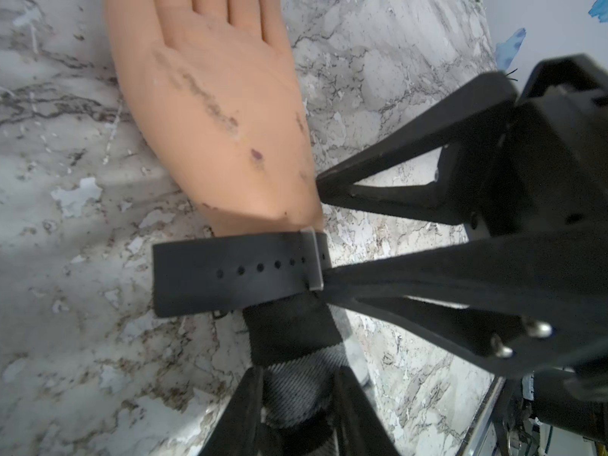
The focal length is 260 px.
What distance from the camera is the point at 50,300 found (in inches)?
3.42

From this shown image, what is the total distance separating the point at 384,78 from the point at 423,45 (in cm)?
11.0

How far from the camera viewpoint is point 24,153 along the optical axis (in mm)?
88

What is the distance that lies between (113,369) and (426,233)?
25.5 centimetres

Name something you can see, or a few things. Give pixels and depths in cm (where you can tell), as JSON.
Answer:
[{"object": "tabletop", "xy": [25, 197], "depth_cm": 8.7}, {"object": "watch", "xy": [234, 272]}, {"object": "buckle", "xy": [311, 260]}]

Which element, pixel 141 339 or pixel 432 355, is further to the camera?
pixel 432 355

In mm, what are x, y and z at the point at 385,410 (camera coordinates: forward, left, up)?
(186, -59, -124)

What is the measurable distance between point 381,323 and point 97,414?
17.1 cm

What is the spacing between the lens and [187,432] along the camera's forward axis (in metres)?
0.108

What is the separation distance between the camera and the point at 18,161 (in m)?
0.087

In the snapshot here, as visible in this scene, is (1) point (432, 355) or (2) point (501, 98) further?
(1) point (432, 355)

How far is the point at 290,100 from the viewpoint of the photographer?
0.117 m

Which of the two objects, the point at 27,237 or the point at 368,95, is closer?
the point at 27,237

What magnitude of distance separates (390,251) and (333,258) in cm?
6.6

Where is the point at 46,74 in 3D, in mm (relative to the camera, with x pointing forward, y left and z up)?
(95, 98, 55)

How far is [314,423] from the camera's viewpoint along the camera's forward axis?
8.2 centimetres

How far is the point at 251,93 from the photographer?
0.102 m

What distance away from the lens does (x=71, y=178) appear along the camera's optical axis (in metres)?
0.095
